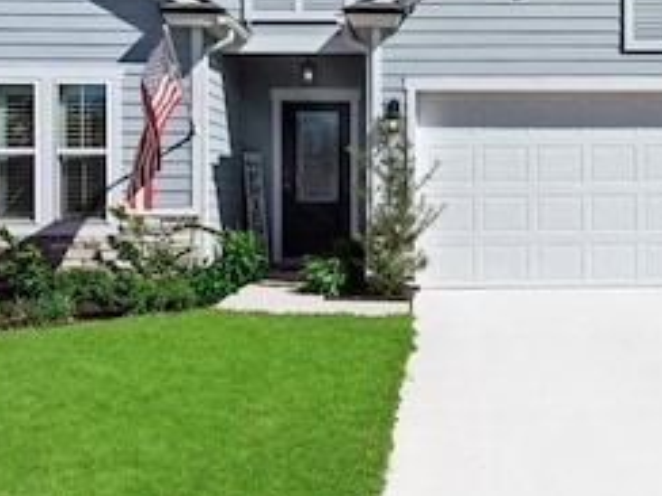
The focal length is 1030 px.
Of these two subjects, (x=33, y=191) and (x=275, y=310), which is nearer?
(x=275, y=310)

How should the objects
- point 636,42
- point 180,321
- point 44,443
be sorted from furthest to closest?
point 636,42 → point 180,321 → point 44,443

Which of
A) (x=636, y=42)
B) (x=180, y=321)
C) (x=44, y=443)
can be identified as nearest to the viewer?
(x=44, y=443)

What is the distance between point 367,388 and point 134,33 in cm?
678

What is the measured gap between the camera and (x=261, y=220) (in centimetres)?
1519

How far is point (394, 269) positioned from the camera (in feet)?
38.3

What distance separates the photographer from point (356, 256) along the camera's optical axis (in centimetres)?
1242

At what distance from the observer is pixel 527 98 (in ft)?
40.8

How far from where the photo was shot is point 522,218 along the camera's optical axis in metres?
12.5

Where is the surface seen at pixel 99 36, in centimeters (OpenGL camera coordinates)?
(-266, 248, -1240)

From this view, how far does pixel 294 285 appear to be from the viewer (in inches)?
496

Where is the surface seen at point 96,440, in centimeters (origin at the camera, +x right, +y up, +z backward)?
(-125, -104, -590)

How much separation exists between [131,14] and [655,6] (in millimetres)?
6253

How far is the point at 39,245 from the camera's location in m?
12.4

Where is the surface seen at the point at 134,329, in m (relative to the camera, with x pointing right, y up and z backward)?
(-1.68, -0.70, -9.40)

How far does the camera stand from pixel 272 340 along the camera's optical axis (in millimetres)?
8800

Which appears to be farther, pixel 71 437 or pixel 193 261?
pixel 193 261

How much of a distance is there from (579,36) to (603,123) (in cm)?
112

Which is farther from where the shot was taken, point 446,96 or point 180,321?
point 446,96

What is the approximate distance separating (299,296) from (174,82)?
9.33ft

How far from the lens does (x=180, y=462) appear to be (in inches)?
214

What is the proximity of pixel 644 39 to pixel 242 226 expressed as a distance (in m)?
6.08

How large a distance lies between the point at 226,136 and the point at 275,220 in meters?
2.23
